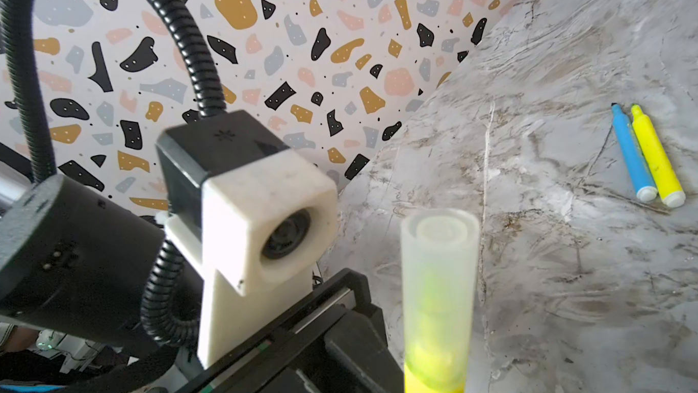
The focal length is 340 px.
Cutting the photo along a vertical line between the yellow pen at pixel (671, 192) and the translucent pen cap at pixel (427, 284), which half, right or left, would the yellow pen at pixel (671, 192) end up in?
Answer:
Right
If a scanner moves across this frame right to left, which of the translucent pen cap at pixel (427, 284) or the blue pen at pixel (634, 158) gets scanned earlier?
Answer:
The blue pen
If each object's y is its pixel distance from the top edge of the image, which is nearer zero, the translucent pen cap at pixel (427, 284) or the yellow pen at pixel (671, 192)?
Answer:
The yellow pen
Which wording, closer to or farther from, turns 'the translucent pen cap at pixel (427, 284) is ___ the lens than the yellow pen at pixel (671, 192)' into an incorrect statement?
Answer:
Farther from
